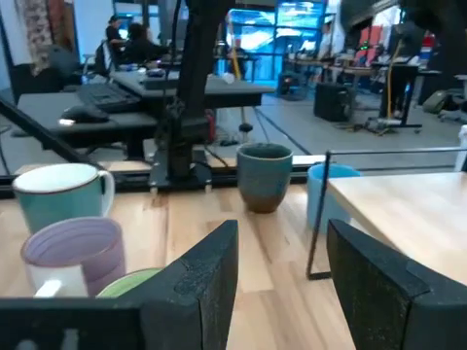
Which is closest to the gripper fingers — the dark mug at (269, 174) or the pale purple mug at (62, 272)? Answer in JSON.
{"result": "pale purple mug"}

How far laterally do the gripper fingers have to travel to be aligned with the blue mug at (58, 192) (centimeters)? Answer in JSON. Use signs: + is right.
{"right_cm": -24.2}

How far ahead along the tool axis is the blue mug at (58, 192) from the TCP (centimeters)? Answer in JSON.
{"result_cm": 24.0}

